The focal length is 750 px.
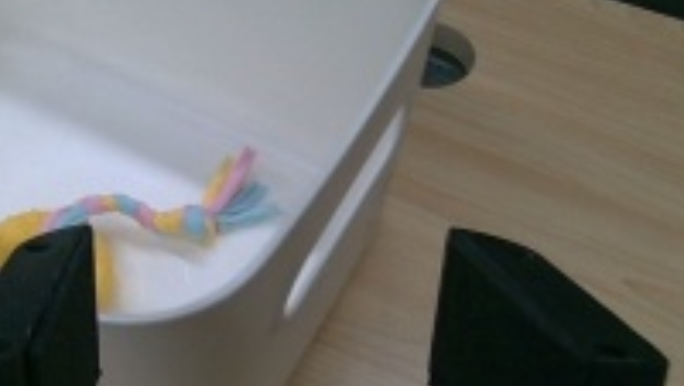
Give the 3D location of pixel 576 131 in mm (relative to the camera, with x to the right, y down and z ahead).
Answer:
(112, -29, 395)

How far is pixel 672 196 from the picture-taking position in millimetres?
376

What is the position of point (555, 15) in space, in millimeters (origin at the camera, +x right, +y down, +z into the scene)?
(114, -96, 444)

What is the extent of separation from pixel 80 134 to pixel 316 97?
0.124 meters

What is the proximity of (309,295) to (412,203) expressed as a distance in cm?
12.9

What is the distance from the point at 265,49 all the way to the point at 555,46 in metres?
0.174

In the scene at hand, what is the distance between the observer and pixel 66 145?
362mm

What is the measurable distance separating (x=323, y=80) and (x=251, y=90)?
45 millimetres

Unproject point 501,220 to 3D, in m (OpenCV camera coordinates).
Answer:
(0.071, 0.013, 0.359)

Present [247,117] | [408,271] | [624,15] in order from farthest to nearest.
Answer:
[624,15], [247,117], [408,271]

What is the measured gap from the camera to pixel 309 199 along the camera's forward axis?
0.177 m

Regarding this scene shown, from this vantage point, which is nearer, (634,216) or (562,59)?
(634,216)

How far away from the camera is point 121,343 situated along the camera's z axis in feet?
0.541

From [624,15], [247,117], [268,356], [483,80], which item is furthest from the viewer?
[624,15]

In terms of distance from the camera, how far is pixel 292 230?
17.6cm

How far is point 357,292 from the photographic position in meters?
0.331

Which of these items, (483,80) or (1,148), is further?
(483,80)

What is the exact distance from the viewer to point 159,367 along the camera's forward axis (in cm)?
17.7

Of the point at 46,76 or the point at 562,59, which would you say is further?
the point at 562,59

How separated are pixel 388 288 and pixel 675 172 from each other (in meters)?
0.153

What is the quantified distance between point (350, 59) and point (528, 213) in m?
0.115

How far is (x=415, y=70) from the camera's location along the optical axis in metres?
0.239

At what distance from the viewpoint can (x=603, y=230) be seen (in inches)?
14.20
